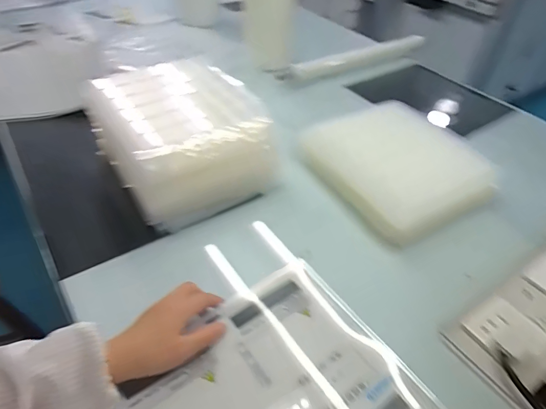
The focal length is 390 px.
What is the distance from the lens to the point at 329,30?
1419mm

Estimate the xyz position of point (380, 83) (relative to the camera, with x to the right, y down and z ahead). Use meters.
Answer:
(0.311, -0.349, 1.129)

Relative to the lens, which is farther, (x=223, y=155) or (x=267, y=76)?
(x=267, y=76)

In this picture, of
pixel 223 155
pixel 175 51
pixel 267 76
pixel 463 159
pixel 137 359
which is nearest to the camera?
pixel 137 359

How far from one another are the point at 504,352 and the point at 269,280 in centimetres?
31.1

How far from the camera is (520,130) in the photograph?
0.799m

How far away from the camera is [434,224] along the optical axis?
2.504ft

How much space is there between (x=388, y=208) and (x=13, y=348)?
0.642m

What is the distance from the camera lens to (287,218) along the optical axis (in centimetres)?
82.9

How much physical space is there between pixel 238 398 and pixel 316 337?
0.370 feet

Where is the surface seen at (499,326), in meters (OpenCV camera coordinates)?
(0.300, 0.163, 0.516)

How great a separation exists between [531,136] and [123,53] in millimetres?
1031

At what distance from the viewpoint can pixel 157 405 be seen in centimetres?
40.5

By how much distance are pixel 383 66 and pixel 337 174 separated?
1.848 ft

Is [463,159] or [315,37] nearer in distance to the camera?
[463,159]

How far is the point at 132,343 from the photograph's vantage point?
41.7cm

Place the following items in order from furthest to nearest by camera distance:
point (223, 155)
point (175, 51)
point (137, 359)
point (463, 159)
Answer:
point (175, 51), point (463, 159), point (223, 155), point (137, 359)

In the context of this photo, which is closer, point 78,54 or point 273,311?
point 273,311

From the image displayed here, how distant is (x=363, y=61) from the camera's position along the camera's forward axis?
1.109 m

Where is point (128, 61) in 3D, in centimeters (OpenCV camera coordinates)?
(-41.4, -41.1, 113.7)

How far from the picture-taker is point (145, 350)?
0.416m

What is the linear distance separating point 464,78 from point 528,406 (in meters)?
2.393

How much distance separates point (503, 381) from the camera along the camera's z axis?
0.472 m
